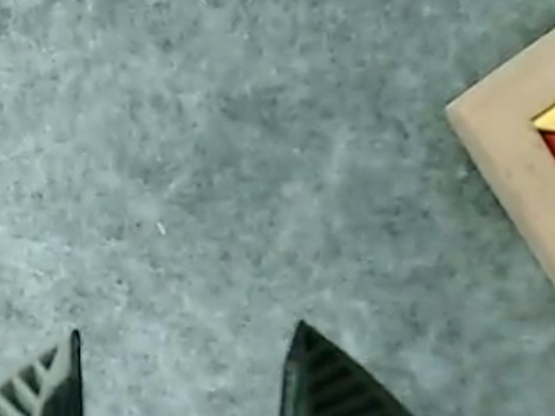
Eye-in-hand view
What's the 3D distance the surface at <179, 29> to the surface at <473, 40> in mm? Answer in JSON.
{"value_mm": 57}
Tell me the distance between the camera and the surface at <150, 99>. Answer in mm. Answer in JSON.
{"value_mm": 155}
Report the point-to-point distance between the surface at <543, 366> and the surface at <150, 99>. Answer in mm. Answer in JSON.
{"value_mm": 97}
